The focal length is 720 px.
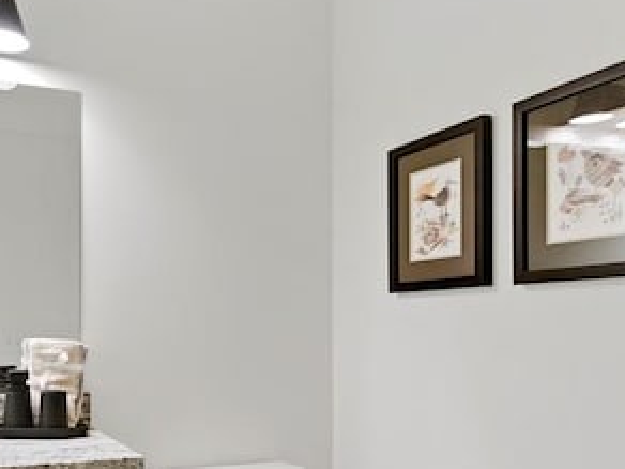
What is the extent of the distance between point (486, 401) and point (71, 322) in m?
1.18

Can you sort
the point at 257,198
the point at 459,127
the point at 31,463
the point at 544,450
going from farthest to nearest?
1. the point at 257,198
2. the point at 459,127
3. the point at 544,450
4. the point at 31,463

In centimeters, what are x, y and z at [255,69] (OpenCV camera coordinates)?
(-20, -55, 249)

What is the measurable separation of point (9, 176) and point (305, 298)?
1.05 metres

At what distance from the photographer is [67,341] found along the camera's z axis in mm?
1961

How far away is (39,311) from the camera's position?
201 cm

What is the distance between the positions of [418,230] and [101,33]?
3.72 ft

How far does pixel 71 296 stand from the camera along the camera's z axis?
2.06 meters

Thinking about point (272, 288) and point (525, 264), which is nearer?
point (525, 264)

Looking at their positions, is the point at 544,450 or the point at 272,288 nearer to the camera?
the point at 544,450

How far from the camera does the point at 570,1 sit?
182cm

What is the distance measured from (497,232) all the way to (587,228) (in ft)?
0.96

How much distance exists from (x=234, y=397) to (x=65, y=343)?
619mm

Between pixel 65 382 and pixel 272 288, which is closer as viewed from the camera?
pixel 65 382

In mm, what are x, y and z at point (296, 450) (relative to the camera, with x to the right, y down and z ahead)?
(-56, 737, 2393)

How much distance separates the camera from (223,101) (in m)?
2.41

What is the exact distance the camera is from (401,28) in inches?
91.9

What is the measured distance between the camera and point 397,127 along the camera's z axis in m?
2.32

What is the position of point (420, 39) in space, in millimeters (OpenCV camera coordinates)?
(301, -560, 2257)

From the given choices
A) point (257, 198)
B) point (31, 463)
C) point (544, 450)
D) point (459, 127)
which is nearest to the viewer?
point (31, 463)

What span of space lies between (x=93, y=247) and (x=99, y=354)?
0.33 meters

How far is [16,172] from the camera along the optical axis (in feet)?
6.73

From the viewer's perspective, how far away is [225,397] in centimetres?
228
